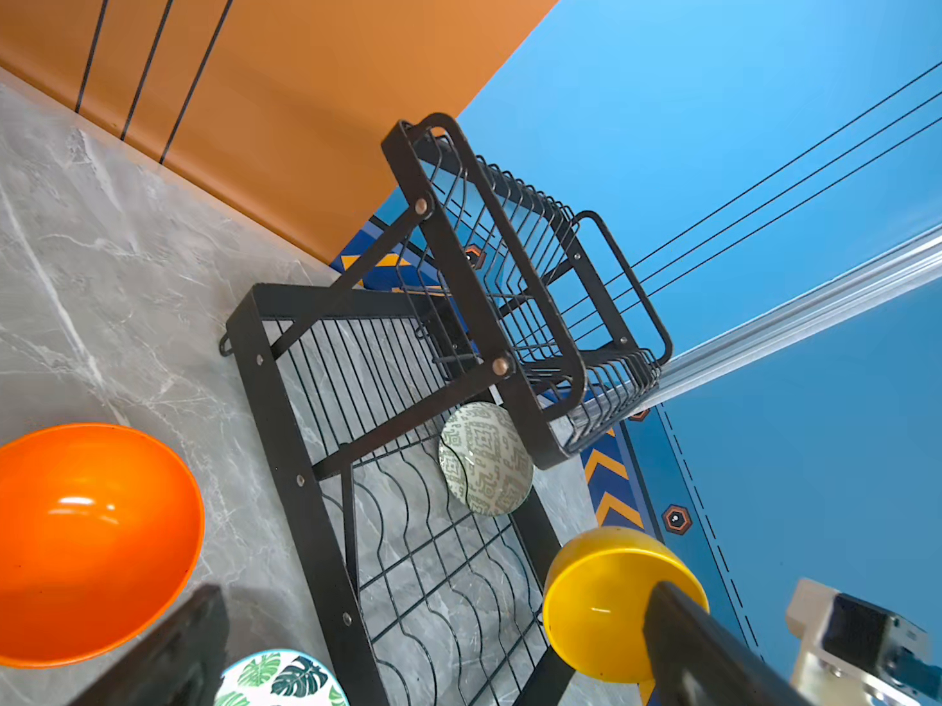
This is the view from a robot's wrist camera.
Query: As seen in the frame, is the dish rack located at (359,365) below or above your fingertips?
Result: Above.
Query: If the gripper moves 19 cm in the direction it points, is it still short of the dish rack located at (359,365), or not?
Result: Yes.
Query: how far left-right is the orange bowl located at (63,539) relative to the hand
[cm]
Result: Left by 21.8 cm.
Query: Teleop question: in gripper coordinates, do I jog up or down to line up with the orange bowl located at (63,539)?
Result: Down.
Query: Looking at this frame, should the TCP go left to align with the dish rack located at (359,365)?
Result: Yes.
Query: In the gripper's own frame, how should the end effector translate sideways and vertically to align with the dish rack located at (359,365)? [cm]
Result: Left by 9.4 cm and down by 13.7 cm.
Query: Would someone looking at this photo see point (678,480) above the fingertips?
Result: Yes.
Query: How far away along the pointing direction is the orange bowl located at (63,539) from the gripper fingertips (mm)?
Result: 117 mm.
